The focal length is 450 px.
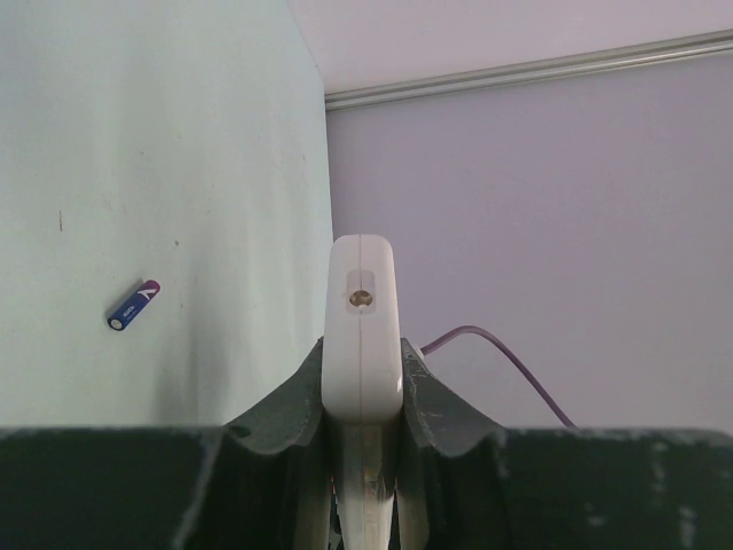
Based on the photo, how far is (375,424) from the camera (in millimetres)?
94

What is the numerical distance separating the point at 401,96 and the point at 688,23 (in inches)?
20.58

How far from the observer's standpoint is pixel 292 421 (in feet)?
0.28

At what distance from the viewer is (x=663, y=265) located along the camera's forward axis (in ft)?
2.63

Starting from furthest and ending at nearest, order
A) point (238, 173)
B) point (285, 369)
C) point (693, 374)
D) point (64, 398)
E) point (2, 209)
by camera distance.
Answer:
1. point (693, 374)
2. point (285, 369)
3. point (238, 173)
4. point (64, 398)
5. point (2, 209)

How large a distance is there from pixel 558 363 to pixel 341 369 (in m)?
0.81

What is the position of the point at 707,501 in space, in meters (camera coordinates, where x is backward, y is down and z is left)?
(-0.032, 0.016, -0.024)

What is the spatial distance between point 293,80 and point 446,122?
359 millimetres

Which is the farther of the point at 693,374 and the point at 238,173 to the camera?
the point at 693,374

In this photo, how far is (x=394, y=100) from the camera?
3.095 ft

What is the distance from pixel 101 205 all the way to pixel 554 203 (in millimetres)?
792

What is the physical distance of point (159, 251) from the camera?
0.31 m

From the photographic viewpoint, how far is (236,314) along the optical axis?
0.42 metres

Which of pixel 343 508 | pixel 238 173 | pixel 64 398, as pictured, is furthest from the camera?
pixel 238 173

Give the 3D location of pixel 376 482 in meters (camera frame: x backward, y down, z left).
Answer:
(-0.109, 0.050, -0.001)

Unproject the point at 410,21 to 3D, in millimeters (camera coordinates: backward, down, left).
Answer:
(-738, -428, -67)

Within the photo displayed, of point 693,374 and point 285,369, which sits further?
point 693,374

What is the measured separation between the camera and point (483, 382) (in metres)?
0.83

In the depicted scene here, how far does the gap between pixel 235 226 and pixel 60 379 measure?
0.786 ft

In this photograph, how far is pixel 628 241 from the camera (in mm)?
820

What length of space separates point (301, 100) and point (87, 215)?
539mm

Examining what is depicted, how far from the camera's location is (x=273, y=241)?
536 millimetres

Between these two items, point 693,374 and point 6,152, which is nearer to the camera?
point 6,152
